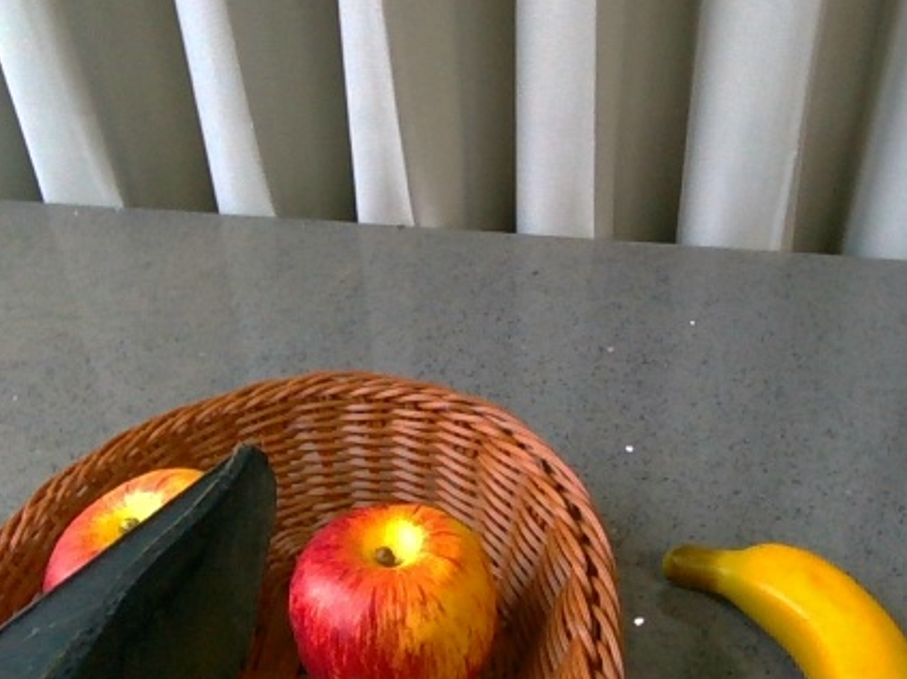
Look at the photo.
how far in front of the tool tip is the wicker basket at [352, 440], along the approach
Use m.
About 0.240m.
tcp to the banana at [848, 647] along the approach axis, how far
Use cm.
Approx. 13.8cm.
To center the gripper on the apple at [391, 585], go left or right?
That's left.
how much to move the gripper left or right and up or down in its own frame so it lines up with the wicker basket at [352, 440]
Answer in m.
It's 0.095m to the left and 0.192m down.
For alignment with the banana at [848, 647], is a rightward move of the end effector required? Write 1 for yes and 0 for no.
1
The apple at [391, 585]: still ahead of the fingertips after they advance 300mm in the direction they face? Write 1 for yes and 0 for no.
0
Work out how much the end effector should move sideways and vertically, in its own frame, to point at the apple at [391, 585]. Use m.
It's 0.057m to the left and 0.158m down.
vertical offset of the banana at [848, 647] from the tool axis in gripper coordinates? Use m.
The gripper should go 0.212m down.
